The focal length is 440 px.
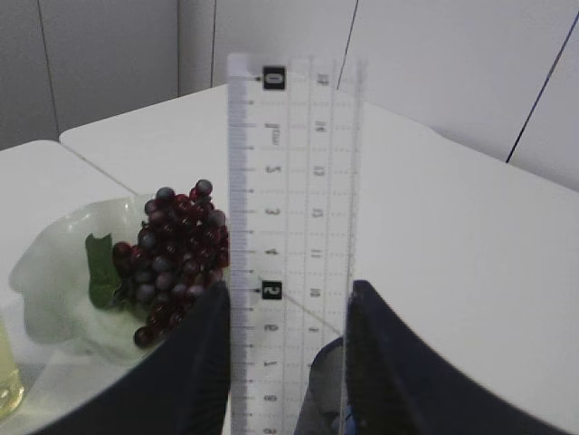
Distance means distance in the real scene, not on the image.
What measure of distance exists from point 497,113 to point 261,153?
85.4cm

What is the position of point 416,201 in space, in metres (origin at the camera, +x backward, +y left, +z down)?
(-0.699, -0.198, 0.001)

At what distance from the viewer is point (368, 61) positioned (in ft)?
3.141

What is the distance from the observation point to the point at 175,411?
6.5cm

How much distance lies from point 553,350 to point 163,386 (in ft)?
1.763

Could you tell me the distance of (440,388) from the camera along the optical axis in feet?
0.232

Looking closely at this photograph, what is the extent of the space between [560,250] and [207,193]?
0.512 m

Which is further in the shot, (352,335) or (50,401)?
(50,401)

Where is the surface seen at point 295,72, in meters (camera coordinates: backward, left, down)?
(-0.096, -0.001, -0.028)

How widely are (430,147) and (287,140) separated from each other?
81.1cm

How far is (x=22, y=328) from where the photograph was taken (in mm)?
422

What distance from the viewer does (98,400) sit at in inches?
2.71

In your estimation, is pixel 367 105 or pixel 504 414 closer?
pixel 504 414

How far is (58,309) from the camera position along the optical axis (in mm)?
419

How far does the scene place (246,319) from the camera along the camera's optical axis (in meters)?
0.110

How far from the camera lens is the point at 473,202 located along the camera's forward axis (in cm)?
71.8

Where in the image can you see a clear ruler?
(291, 236)

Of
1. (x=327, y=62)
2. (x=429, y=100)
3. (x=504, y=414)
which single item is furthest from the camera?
(x=429, y=100)
